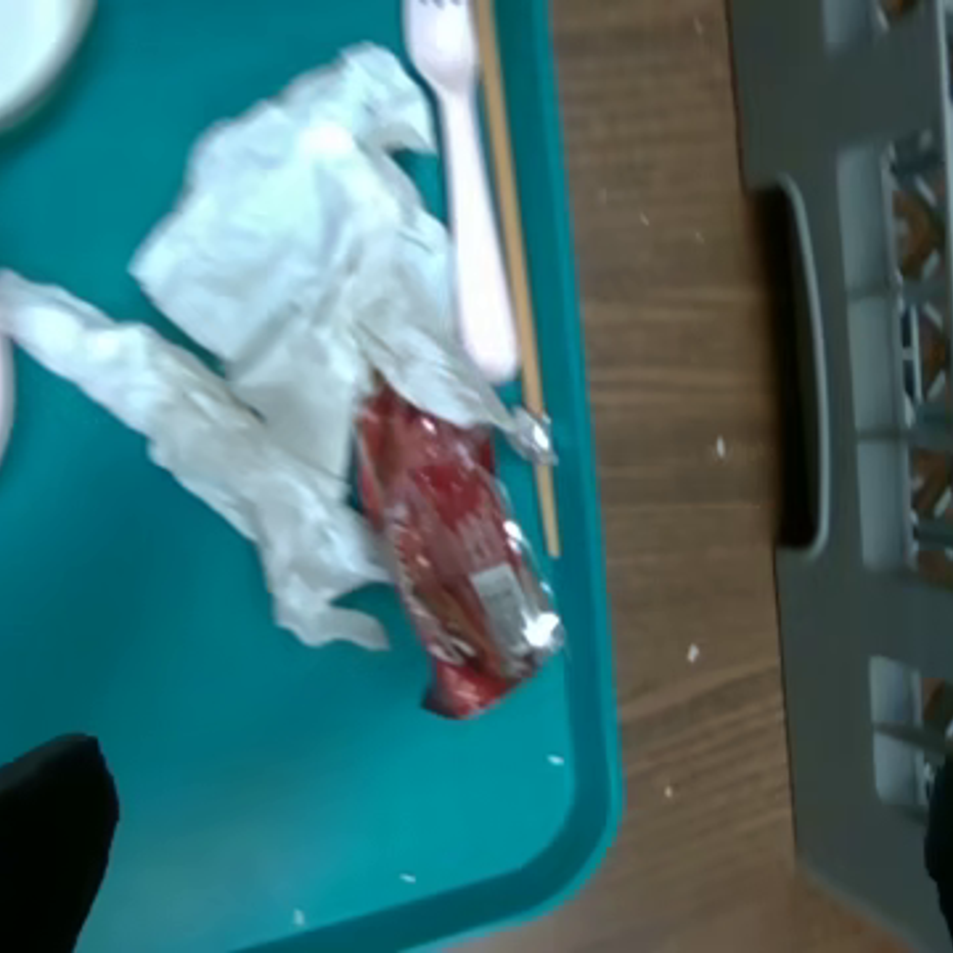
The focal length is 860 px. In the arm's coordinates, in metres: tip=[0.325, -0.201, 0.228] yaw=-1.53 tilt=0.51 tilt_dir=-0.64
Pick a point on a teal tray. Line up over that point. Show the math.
Teal tray: pixel (366, 819)
Where the gripper would land: (321, 545)
Offset right in the picture: about 0.020 m
Offset up in the picture: about -0.113 m
Picture right, in the arm's axes = (cos(yaw), sin(yaw)) = (cos(-1.53), sin(-1.53)) = (0.041, -0.999)
Picture up, in the arm's axes = (-sin(yaw), cos(yaw)) = (0.999, 0.041)
Move = offset right * picture right + offset up * picture up = 0.020 * (0.041, -0.999) + (-0.113) * (0.999, 0.041) = (-0.112, -0.025) m
Goal = tip + move = (0.325, -0.201) + (-0.112, -0.025) = (0.213, -0.226) m
Distance to move = sqrt((-0.112)^2 + (-0.025)^2) = 0.115 m
Lined up to begin with (within 0.02 m)? 0.115 >= 0.02, so no
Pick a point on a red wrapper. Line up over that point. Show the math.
Red wrapper: pixel (483, 618)
Where the gripper would land: (321, 545)
Offset right in the picture: about 0.052 m
Offset up in the picture: about -0.026 m
Picture right, in the arm's axes = (cos(yaw), sin(yaw)) = (cos(-1.53), sin(-1.53)) = (0.041, -0.999)
Picture up, in the arm's axes = (-sin(yaw), cos(yaw)) = (0.999, 0.041)
Move = offset right * picture right + offset up * picture up = 0.052 * (0.041, -0.999) + (-0.026) * (0.999, 0.041) = (-0.024, -0.053) m
Goal = tip + move = (0.325, -0.201) + (-0.024, -0.053) = (0.301, -0.254) m
Distance to move = sqrt((-0.024)^2 + (-0.053)^2) = 0.058 m
Lined up to begin with (within 0.02 m)? 0.058 >= 0.02, so no
